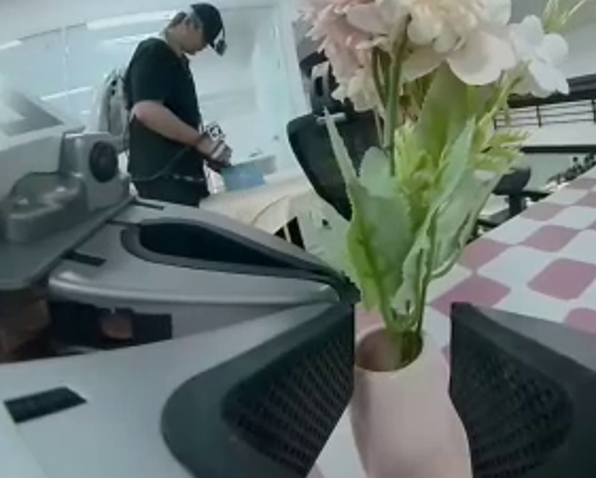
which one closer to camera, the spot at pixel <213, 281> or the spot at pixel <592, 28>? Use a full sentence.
Between the spot at pixel <213, 281> and the spot at pixel <592, 28>, the one more in the foreground is the spot at pixel <213, 281>.
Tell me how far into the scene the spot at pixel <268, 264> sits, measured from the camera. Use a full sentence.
The range from the camera to the spot at pixel <268, 264> is 15.4 centimeters.
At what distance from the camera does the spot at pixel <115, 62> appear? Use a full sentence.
The camera depth at the spot at pixel <115, 62> is 287.9 centimeters.
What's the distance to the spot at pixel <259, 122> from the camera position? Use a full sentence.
The camera sees the spot at pixel <259, 122> at a depth of 349.5 centimeters.
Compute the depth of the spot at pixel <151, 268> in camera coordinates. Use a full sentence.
The image puts the spot at pixel <151, 268> at a depth of 12.3 centimeters.
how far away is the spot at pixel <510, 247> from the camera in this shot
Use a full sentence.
Looking through the camera, the spot at pixel <510, 247> is about 38.5 centimeters away.
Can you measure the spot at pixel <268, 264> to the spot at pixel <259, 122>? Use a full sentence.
The 3D distance between the spot at pixel <268, 264> and the spot at pixel <259, 122> comes to 360.4 centimeters.
